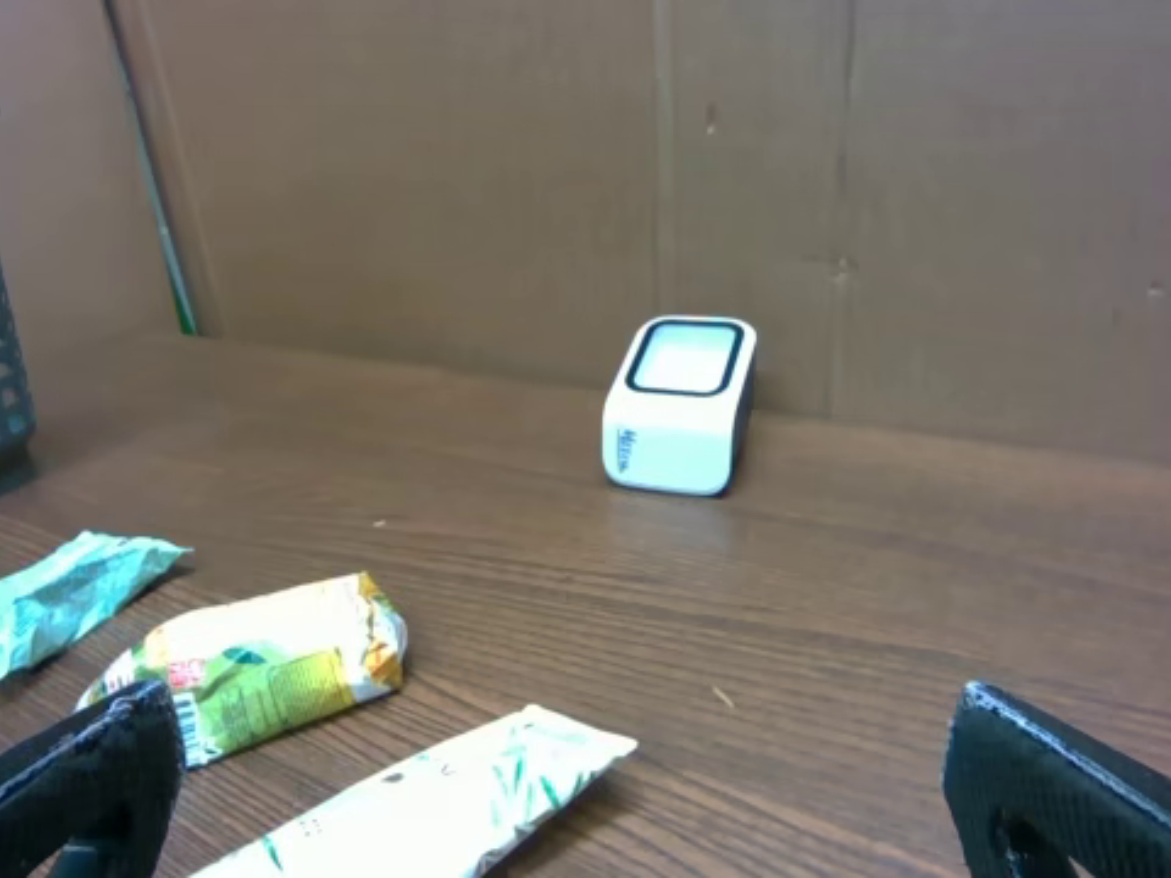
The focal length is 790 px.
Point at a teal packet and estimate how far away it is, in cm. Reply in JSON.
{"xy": [15, 620], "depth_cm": 40.7}
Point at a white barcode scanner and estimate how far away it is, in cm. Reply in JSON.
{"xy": [676, 406], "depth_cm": 52.3}
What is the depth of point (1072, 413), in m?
0.544
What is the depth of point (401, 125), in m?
0.753
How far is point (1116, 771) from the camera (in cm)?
7.0
